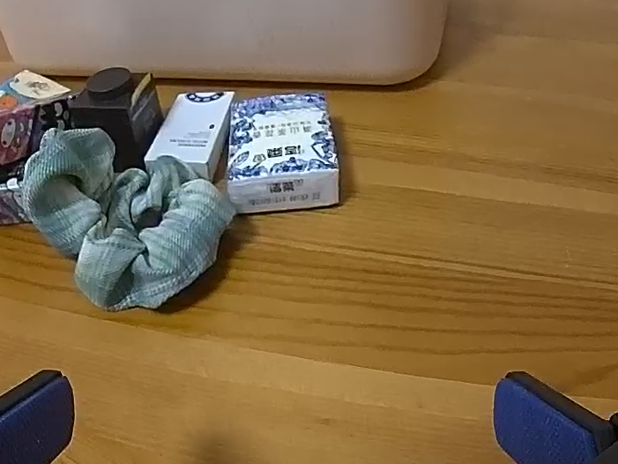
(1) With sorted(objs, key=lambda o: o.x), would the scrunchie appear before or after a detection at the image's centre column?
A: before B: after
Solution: A
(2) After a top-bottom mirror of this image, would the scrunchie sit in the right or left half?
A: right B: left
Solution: B
